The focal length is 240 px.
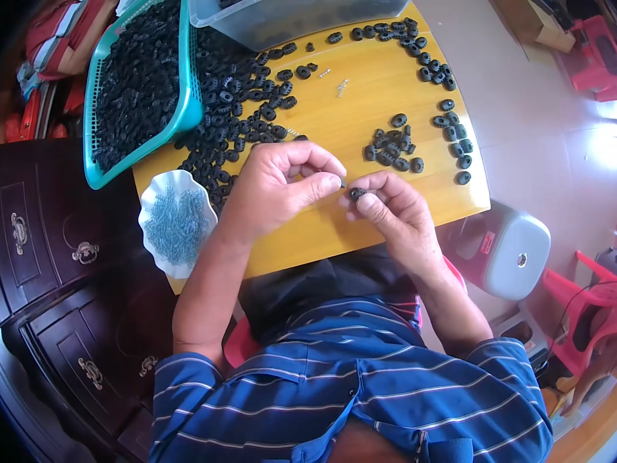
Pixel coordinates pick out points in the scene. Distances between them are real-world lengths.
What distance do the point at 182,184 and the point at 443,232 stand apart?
82.5 centimetres

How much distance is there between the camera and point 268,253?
1.199ft

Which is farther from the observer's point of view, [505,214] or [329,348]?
[505,214]

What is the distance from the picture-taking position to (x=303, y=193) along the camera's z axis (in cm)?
20.8

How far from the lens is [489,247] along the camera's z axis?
498 millimetres

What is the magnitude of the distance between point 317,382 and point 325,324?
0.114m

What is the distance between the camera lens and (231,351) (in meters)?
0.442

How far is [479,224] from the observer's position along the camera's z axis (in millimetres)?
580

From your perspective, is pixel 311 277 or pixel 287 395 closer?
pixel 287 395

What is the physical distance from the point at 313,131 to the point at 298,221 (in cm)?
13.0

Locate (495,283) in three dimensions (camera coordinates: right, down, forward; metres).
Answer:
(0.517, 0.145, 0.499)

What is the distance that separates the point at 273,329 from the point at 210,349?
164 millimetres

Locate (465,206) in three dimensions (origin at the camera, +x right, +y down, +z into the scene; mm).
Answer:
(228, -37, 292)

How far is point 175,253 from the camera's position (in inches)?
14.91

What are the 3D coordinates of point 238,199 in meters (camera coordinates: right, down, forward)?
(-0.061, -0.027, 0.201)

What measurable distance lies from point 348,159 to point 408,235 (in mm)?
144

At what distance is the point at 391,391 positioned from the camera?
19.5 cm

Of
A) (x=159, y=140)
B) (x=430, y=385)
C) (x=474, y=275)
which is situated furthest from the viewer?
(x=474, y=275)

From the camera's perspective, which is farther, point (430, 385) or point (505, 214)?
point (505, 214)

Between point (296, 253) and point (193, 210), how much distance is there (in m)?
0.177

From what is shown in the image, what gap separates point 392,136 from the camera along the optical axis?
0.924ft

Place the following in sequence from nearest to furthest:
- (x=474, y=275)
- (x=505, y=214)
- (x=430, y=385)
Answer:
(x=430, y=385) < (x=505, y=214) < (x=474, y=275)

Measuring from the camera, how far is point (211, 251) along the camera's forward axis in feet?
0.751
